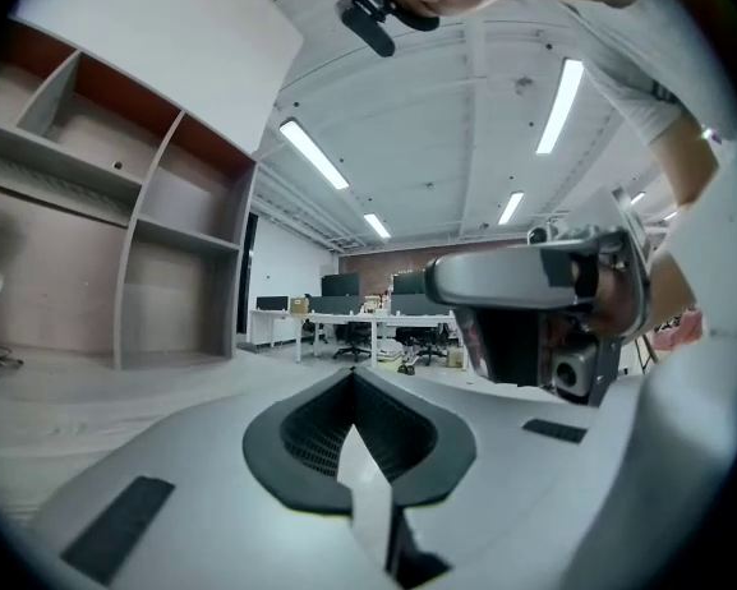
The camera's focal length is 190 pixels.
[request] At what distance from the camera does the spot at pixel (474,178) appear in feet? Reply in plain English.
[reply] Maybe 7.5 feet.
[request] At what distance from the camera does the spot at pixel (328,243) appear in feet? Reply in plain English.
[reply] Maybe 14.5 feet.
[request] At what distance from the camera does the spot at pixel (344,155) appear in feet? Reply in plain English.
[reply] Maybe 6.8 feet.
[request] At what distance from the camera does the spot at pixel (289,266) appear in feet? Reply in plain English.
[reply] Maybe 12.2 feet.
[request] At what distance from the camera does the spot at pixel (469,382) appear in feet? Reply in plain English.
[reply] Maybe 6.2 feet.
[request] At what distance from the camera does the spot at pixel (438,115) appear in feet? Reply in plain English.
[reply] Maybe 4.9 feet.
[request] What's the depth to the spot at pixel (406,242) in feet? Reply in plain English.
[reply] About 15.1 feet.
